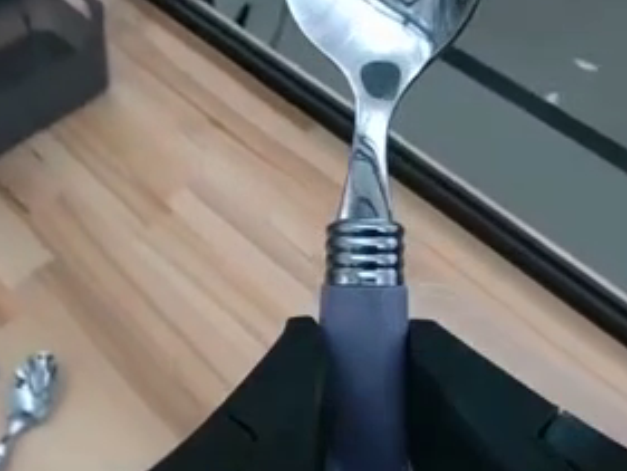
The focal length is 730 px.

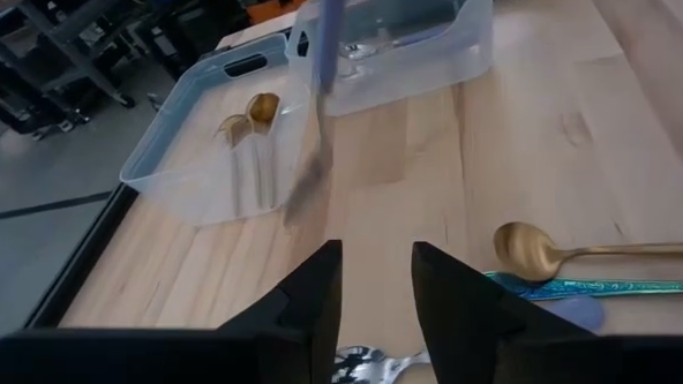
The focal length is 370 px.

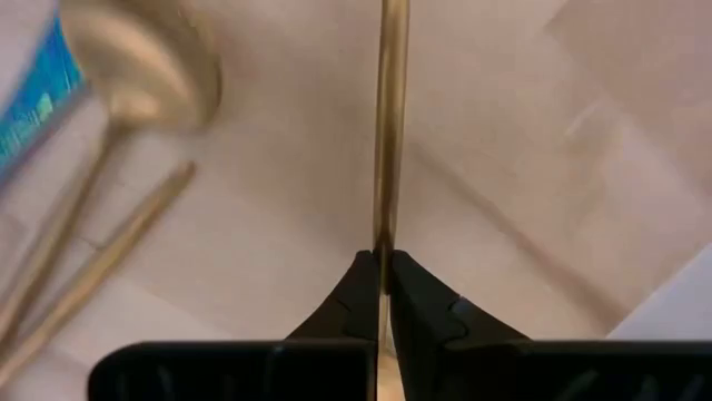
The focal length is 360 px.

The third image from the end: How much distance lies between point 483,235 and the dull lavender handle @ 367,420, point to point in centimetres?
50cm.
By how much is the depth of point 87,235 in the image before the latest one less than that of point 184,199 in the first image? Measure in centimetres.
19cm.
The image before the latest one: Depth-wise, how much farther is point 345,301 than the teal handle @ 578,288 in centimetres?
6cm.
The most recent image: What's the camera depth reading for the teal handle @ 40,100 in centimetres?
10cm.
